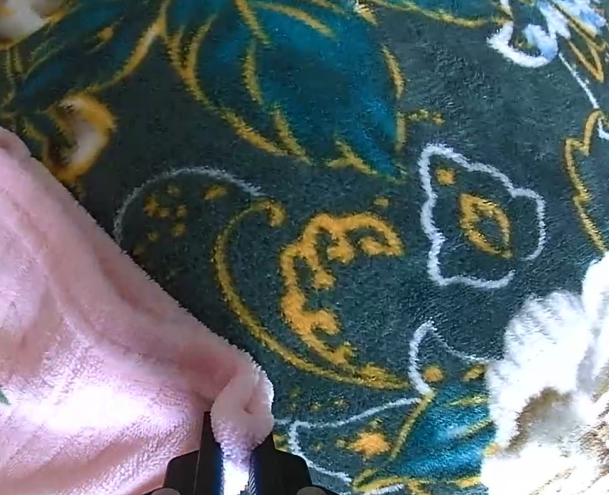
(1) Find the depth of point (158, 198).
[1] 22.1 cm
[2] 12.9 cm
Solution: 2
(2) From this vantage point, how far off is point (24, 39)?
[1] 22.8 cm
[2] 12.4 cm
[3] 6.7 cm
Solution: 2
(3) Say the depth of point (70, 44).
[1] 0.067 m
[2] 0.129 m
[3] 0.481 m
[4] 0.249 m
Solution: 2
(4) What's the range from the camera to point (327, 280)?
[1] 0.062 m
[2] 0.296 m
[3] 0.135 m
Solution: 3
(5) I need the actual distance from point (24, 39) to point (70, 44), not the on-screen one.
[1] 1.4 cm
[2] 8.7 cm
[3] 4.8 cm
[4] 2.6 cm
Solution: 4
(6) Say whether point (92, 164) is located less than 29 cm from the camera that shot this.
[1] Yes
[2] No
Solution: 1
